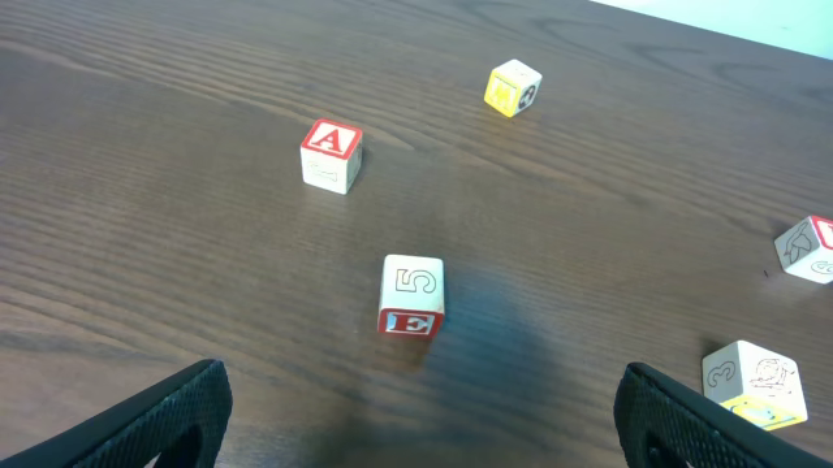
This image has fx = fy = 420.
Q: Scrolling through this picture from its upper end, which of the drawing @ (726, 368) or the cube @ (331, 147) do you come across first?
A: the cube
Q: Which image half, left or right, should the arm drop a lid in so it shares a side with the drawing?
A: right
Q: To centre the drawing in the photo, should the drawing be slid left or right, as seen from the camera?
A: left
